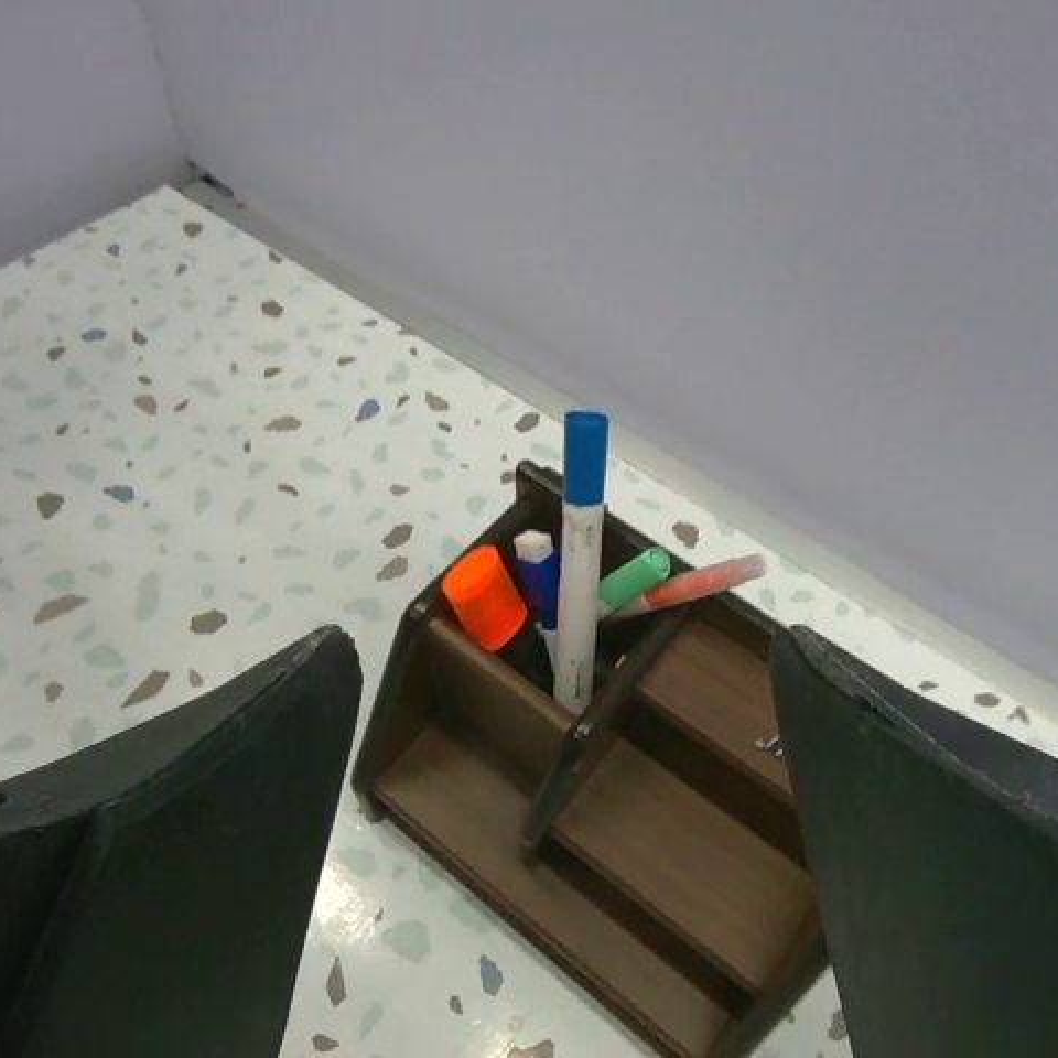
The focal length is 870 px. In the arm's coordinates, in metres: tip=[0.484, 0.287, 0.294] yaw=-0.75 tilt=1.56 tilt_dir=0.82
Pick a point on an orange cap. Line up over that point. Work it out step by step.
Orange cap: pixel (490, 607)
Where the gripper would land: (522, 997)
Offset right in the picture: about -0.018 m
Offset up in the picture: about 0.105 m
Picture right, in the arm's axes = (cos(yaw), sin(yaw)) = (cos(-0.75), sin(-0.75)) = (0.732, -0.682)
Picture up, in the arm's axes = (-sin(yaw), cos(yaw)) = (0.682, 0.732)
Move = offset right * picture right + offset up * picture up = -0.018 * (0.732, -0.682) + 0.105 * (0.682, 0.732) = (0.058, 0.089) m
Target = tip + move = (0.484, 0.287) + (0.058, 0.089) = (0.542, 0.376) m
Distance to move = sqrt(0.058^2 + 0.089^2) = 0.106 m
Already lined up (within 0.02 m)? 0.106 >= 0.02, so no
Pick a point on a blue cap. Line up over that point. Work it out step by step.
Blue cap: pixel (587, 428)
Where the gripper would land: (522, 997)
Offset right in the picture: about 0.014 m
Offset up in the picture: about 0.135 m
Picture right, in the arm's axes = (cos(yaw), sin(yaw)) = (cos(-0.75), sin(-0.75)) = (0.732, -0.682)
Picture up, in the arm's axes = (-sin(yaw), cos(yaw)) = (0.682, 0.732)
Move = offset right * picture right + offset up * picture up = 0.014 * (0.732, -0.682) + 0.135 * (0.682, 0.732) = (0.102, 0.089) m
Target = tip + move = (0.484, 0.287) + (0.102, 0.089) = (0.586, 0.376) m
Distance to move = sqrt(0.102^2 + 0.089^2) = 0.135 m
Already lined up (within 0.02 m)? 0.135 >= 0.02, so no
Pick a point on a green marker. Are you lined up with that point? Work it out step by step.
Green marker: pixel (651, 567)
Where the gripper would land: (522, 997)
Offset right in the picture: about 0.040 m
Offset up in the picture: about 0.111 m
Picture right, in the arm's axes = (cos(yaw), sin(yaw)) = (cos(-0.75), sin(-0.75)) = (0.732, -0.682)
Picture up, in the arm's axes = (-sin(yaw), cos(yaw)) = (0.682, 0.732)
Move = offset right * picture right + offset up * picture up = 0.040 * (0.732, -0.682) + 0.111 * (0.682, 0.732) = (0.105, 0.054) m
Target = tip + move = (0.484, 0.287) + (0.105, 0.054) = (0.589, 0.341) m
Distance to move = sqrt(0.105^2 + 0.054^2) = 0.118 m
Lined up (within 0.02 m)? 0.118 >= 0.02, so no
